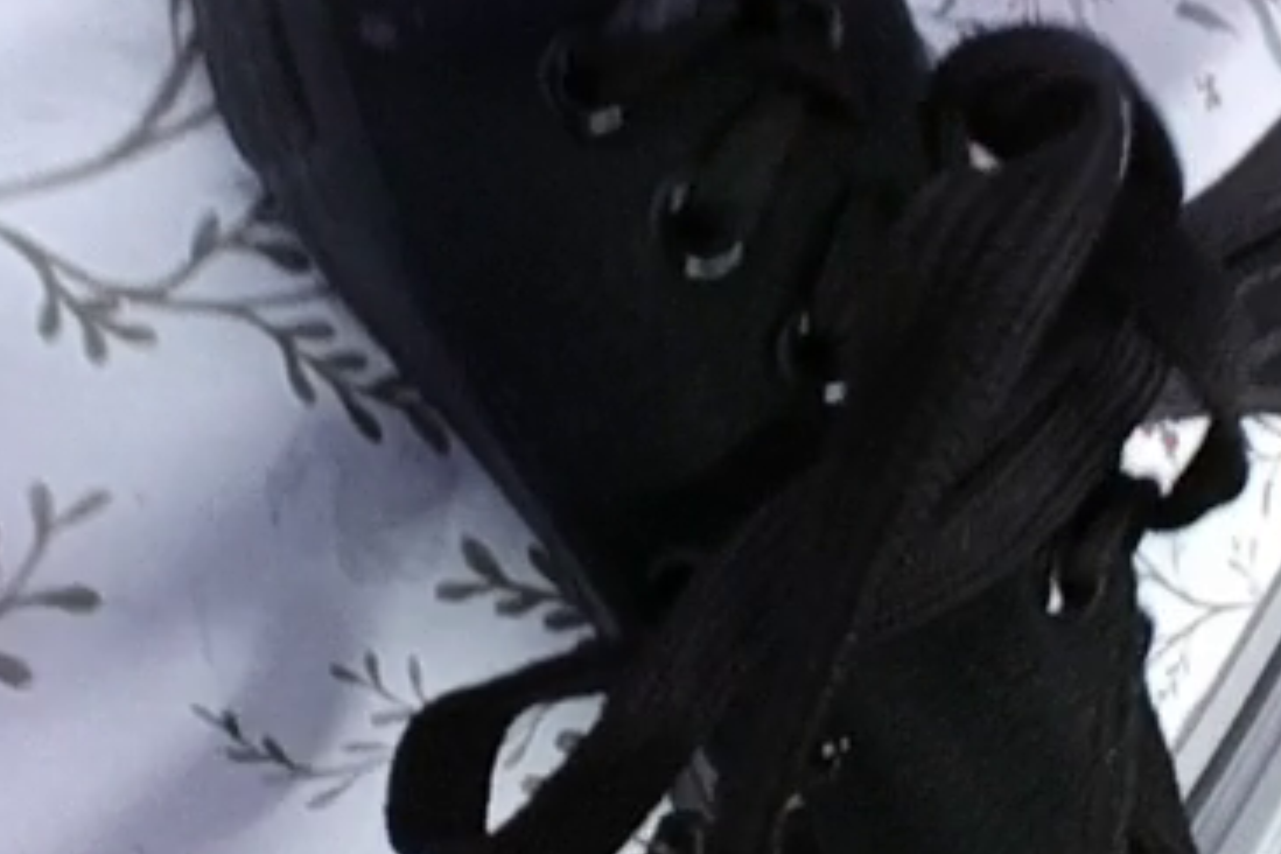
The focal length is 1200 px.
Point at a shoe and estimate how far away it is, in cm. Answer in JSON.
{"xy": [803, 320], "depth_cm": 11.0}
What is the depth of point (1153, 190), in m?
0.103
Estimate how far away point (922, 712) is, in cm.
10.6
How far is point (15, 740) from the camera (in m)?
0.101
